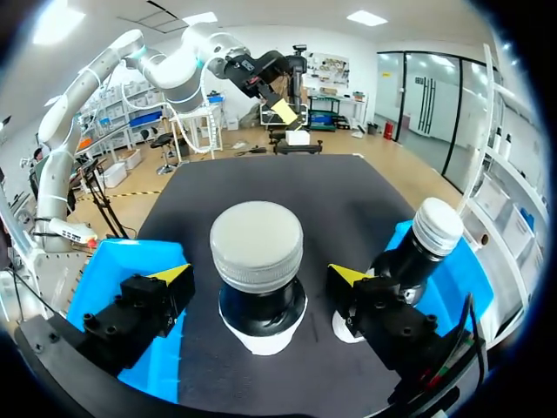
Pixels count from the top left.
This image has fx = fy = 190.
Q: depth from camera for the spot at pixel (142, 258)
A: 23.2cm
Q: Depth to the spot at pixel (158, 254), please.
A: 22.5cm
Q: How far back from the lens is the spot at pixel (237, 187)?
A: 46.6cm
